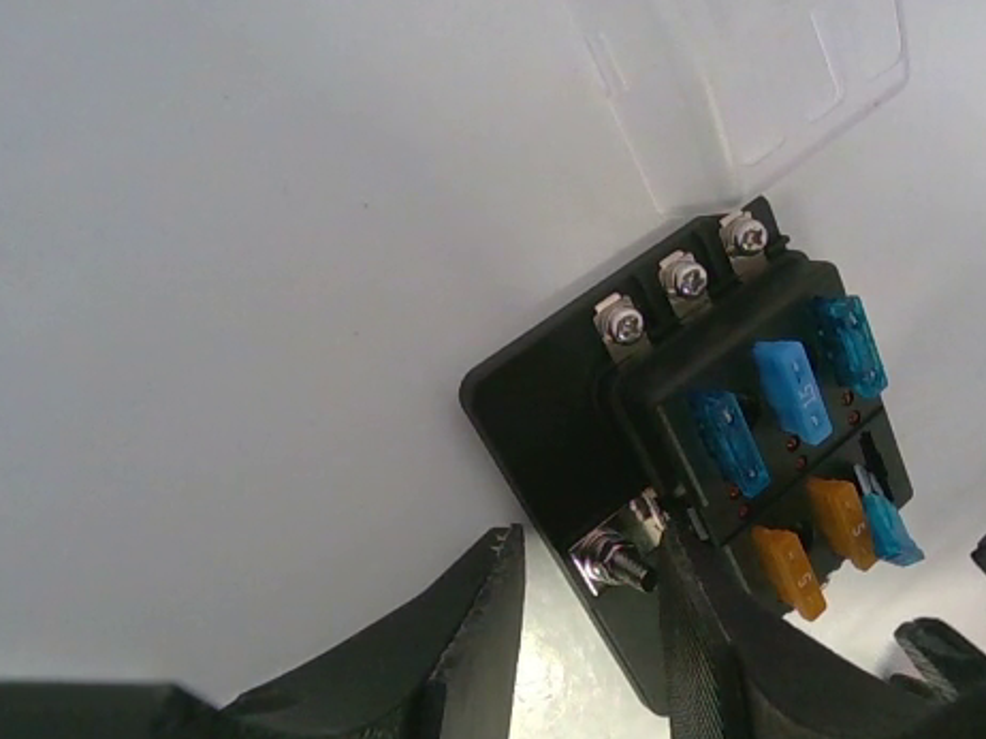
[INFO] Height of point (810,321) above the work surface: 2 cm
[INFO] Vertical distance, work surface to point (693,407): 2 cm
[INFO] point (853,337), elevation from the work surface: 3 cm
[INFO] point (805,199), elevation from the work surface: 0 cm
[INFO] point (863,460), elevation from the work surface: 2 cm
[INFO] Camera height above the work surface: 13 cm
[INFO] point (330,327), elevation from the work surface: 0 cm
